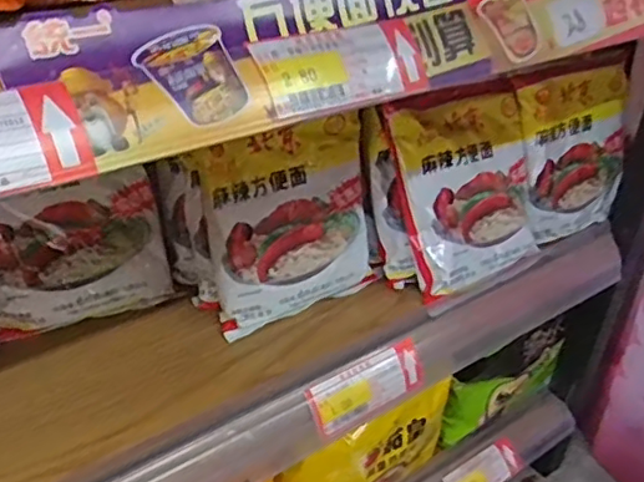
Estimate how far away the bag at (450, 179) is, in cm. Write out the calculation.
Endpoints: (444, 90), (485, 279)
True size ~ 15.4 cm
Size in the image = sqrt((485 - 444)**2 + (279 - 90)**2) = 193 px
Focal length ~ 710 px
Distance = focal length * true size / size in the image = 710 * 15.4 / 193 = 56.7 cm
